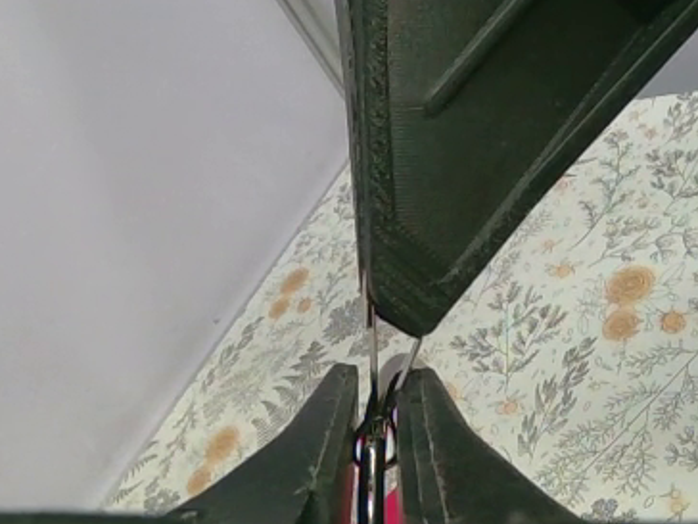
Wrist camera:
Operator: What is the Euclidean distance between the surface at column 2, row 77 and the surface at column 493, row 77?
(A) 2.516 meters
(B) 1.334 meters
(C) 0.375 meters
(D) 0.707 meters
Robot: (D)
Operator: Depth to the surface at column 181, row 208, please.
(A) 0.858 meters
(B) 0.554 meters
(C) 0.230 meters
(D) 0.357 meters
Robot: (A)
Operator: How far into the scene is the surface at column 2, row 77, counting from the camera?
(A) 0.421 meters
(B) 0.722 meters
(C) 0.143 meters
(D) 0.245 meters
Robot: (B)
